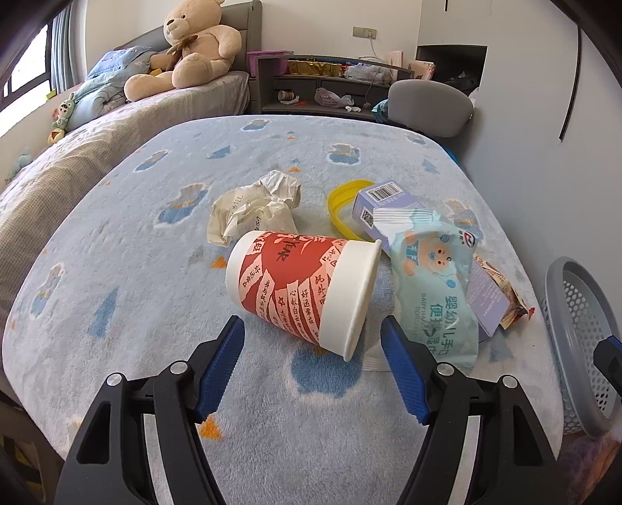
how far away is the yellow plastic lid at (342, 201) from the camera in this shot Answer: 8.5in
Which is closer to the camera if you compare the pale blue baby wipes packet at (437, 289) and the pale blue fleece blanket at (128, 295)? Answer: The pale blue baby wipes packet
what is distance of the lavender carton at (378, 194) to the camera Answer: 7.1in
